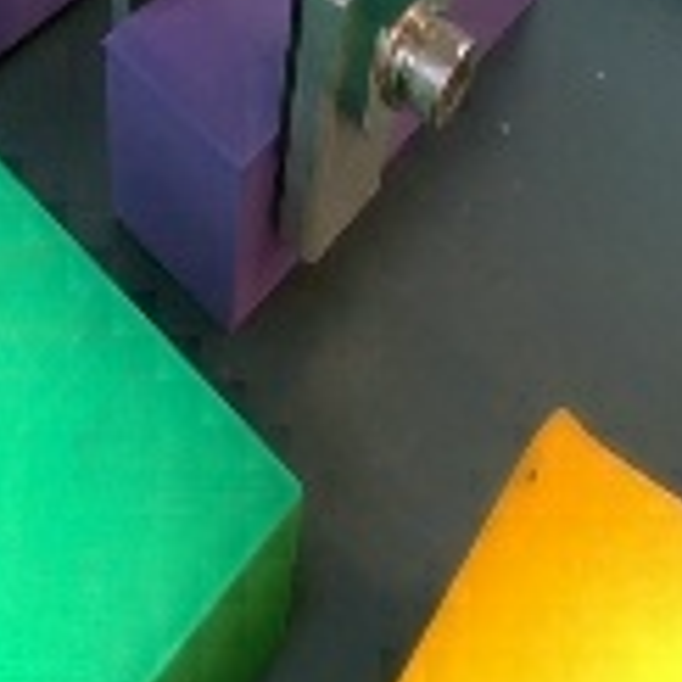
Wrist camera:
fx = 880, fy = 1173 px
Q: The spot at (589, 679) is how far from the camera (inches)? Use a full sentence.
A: The estimated depth of the spot at (589, 679) from the camera is 3.4 in.
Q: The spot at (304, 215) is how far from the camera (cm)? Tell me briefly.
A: The spot at (304, 215) sits 13.6 cm from the camera.
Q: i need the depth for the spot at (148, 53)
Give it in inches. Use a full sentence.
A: Seen from the camera, the spot at (148, 53) lies at a depth of 5.5 in.
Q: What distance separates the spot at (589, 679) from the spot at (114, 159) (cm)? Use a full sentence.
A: The real-world distance between the spot at (589, 679) and the spot at (114, 159) is approximately 10.2 cm.
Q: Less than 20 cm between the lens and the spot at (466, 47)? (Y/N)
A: Y
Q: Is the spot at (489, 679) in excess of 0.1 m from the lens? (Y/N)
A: N
